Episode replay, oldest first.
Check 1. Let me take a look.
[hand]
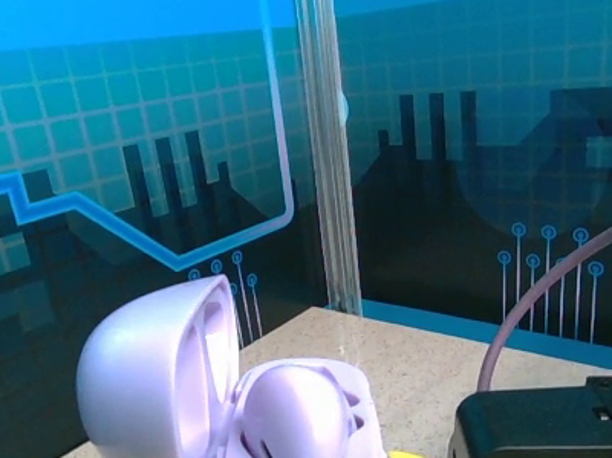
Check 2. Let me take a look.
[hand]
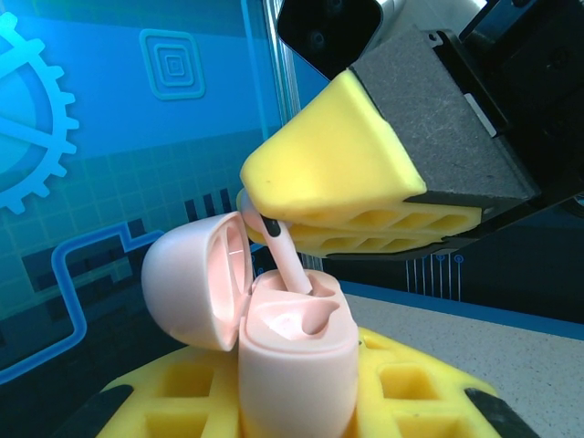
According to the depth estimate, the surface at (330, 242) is ten centimetres from the camera.
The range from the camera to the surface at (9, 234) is forty-five centimetres.
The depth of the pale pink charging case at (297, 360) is six centimetres.
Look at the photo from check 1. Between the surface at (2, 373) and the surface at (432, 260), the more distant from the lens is the surface at (432, 260).
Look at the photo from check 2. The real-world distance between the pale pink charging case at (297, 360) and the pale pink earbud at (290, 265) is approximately three centimetres.
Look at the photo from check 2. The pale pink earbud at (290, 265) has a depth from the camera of eight centimetres.
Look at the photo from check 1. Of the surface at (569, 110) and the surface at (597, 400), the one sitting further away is the surface at (569, 110).
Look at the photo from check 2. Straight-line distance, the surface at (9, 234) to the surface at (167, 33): forty-one centimetres.
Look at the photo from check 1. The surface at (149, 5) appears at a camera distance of sixty-five centimetres.
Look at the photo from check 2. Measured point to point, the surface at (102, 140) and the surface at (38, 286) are twenty-three centimetres apart.
